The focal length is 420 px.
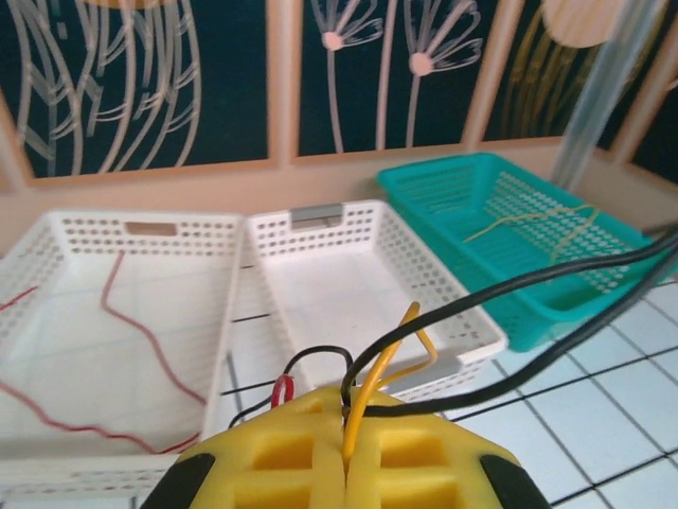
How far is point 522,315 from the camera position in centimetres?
45.9

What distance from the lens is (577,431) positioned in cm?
43.5

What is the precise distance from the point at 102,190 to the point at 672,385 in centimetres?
76.4

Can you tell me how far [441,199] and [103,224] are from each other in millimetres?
526

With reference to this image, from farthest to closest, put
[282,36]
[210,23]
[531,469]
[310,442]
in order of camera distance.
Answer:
[282,36]
[210,23]
[531,469]
[310,442]

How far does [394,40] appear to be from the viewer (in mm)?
594

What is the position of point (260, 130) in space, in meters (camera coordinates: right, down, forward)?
(-0.110, -0.181, 0.601)

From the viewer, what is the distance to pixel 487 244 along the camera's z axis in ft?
2.268

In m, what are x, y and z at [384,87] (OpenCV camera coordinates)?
(0.071, -0.255, 0.630)

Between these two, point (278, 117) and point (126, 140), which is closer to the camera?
point (126, 140)

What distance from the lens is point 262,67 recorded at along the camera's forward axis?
1.807ft

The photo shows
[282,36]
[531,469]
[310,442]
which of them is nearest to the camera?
[310,442]

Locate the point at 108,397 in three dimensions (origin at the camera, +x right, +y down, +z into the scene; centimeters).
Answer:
(-23.0, 14.1, 41.8)

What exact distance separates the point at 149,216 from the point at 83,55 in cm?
19.7

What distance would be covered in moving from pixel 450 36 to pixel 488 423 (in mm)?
536

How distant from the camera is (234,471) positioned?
61 mm

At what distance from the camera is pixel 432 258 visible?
0.517 m

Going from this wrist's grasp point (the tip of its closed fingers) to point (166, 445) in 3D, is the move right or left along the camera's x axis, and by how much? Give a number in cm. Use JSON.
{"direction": "left", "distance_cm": 15.9}

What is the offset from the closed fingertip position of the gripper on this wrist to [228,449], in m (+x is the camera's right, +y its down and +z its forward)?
(-0.019, -0.004, -0.028)

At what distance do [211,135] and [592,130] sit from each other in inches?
27.88

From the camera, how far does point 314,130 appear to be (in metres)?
0.632

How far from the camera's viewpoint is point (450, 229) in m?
0.720

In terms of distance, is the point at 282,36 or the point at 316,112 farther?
the point at 316,112

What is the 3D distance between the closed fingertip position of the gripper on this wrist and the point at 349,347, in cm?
40.9

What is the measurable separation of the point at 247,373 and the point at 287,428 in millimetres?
408

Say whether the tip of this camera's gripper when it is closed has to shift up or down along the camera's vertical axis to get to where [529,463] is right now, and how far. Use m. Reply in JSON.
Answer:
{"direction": "down", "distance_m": 0.167}

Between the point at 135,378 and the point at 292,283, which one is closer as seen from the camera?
the point at 135,378
